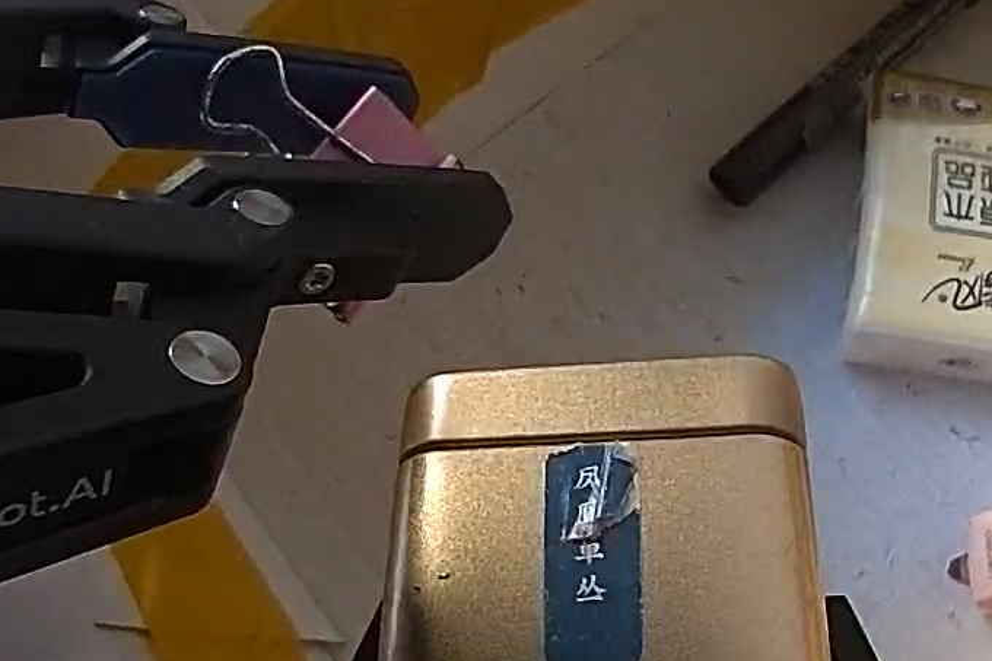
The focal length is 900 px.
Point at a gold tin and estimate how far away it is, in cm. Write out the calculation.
Position in the image: (606, 638)
Edge pixels: (387, 603), (822, 603)
Apparent size = 822 − 387 = 435 px
Real size ≈ 4.4 cm
Depth = focal length × real size ÷ apparent size = 900 × 4.4 ÷ 435 = 9.1 cm
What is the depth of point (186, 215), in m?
0.088
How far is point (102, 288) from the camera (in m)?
0.079
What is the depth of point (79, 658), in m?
0.117
